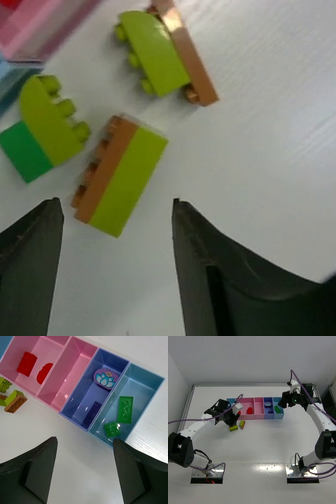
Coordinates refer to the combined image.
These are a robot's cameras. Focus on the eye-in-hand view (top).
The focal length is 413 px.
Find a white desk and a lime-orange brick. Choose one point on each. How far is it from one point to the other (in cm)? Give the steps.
White desk: at (319, 115), depth ≈ 25.2 cm
Lime-orange brick: at (128, 177), depth ≈ 22.8 cm
Gap in the image plane ≈ 12.3 cm
Depth gap = 25.2 − 22.8 = 2.4 cm
Straight-line distance = √(gap in the image plane² + depth gap²) = √(12.3² + 2.4²) = 12.5 cm
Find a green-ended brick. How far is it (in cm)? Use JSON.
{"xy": [41, 130], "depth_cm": 22.3}
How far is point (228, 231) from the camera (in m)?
0.267
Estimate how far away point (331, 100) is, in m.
0.250
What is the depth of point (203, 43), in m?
0.243
